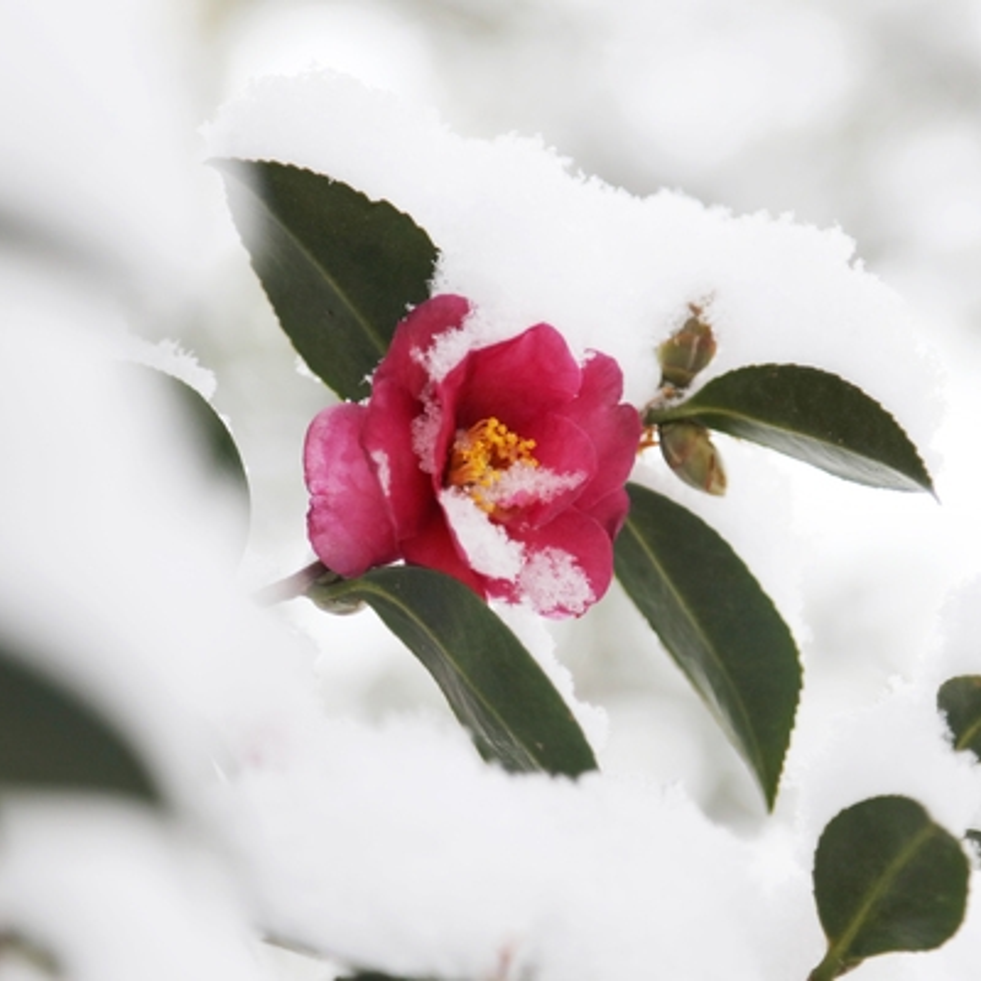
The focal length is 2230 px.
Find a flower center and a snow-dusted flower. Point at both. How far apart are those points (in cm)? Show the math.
Flower center: pixel (486, 459), depth ≈ 37.1 cm
Snow-dusted flower: pixel (479, 464), depth ≈ 36.9 cm
Offset in the image plane ≈ 0.1 cm
Depth offset = 37.1 − 36.9 = 0.2 cm
Straight-line distance = √(offset in the image plane² + depth offset²) = √(0.1² + 0.2²) = 0.2 cm
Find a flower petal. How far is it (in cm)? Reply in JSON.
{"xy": [344, 494], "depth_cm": 35.2}
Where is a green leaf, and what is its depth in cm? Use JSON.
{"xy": [714, 626], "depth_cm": 40.6}
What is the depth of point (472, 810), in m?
0.303
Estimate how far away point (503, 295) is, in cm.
37.1
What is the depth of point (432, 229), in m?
0.382
